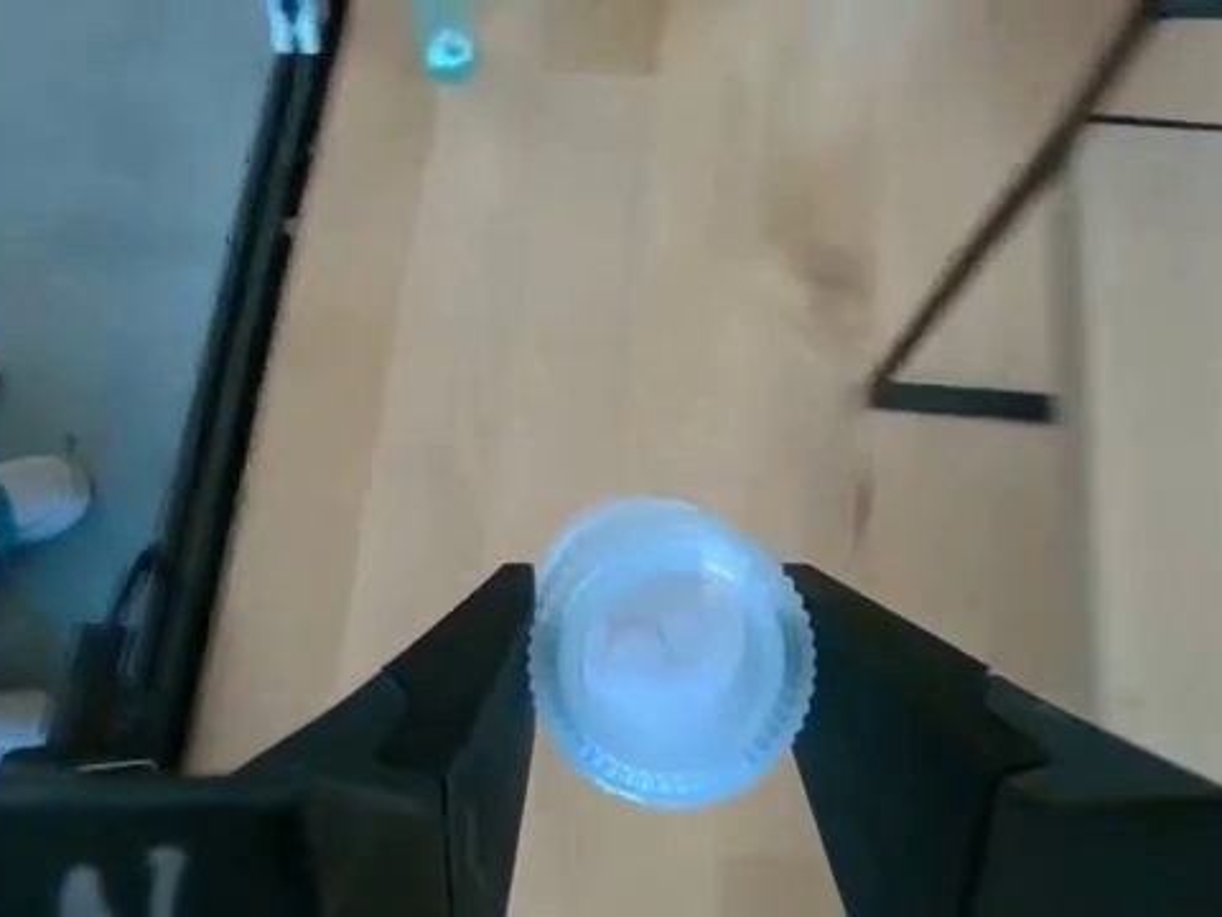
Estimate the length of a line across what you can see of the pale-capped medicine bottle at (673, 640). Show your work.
Physical size ≈ 3.3 cm
Opposite edges: (673, 500), (673, 808)
Size in the image = 808 - 500 = 308 px
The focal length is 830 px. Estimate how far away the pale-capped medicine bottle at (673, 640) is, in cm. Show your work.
Distance from the camera = focal length × physical size / size in the image = 830 × 3.3 / 308 = 8.9 cm
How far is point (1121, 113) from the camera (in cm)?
17.3
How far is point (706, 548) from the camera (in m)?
0.090
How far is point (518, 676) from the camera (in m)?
0.081
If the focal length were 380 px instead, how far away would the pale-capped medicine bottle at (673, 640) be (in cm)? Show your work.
Distance from the camera = focal length × physical size / size in the image = 380 × 3.3 / 308 = 4.1 cm
